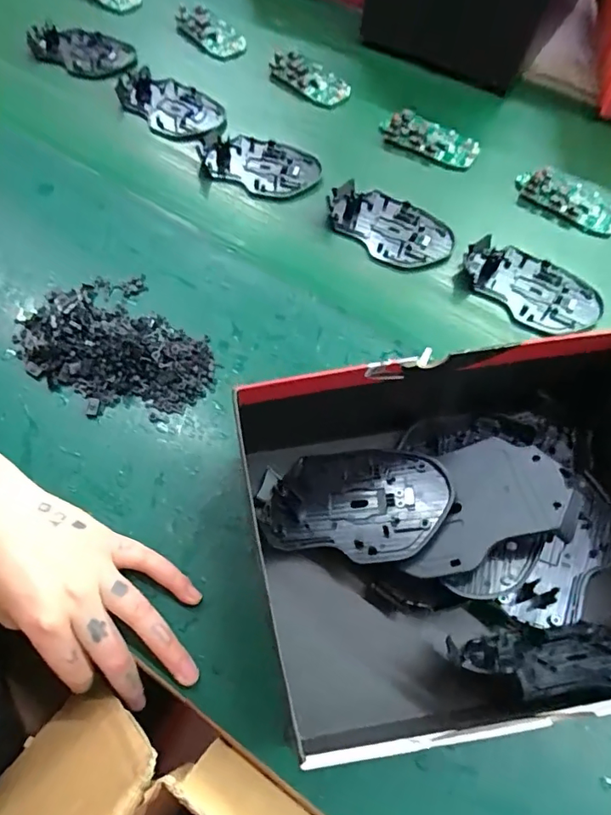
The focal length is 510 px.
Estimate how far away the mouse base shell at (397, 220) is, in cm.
45.4
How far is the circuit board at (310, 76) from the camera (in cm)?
53.9
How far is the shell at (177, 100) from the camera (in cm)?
52.2
